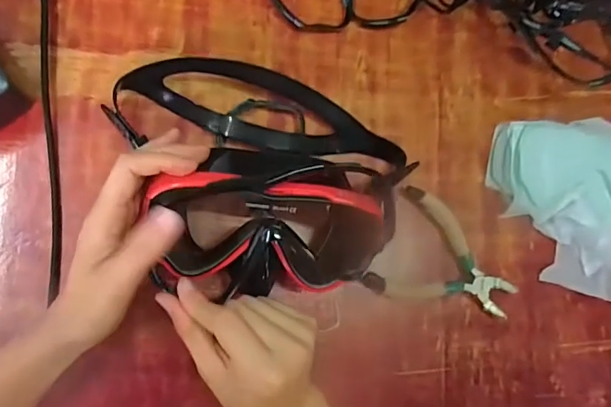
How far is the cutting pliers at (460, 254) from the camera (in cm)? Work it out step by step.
Opposite edges: (403, 186), (506, 317)
Physical size across the view ≈ 14.0 cm
Size in pixels = √((506 - 403)² + (317 - 186)²) = 167 px
Focal length ≈ 460 px
Distance from the camera = focal length · physical size / size in pixels = 460 · 14.0 / 167 = 38.6 cm
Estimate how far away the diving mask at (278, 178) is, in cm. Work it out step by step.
Opposite edges: (102, 105), (417, 164)
Physical size across the view ≈ 24.1 cm
Size in pixels = √((417 - 102)² + (164 - 105)²) = 320 px
Distance from the camera = focal length · physical size / size in pixels = 460 · 24.1 / 320 = 34.6 cm
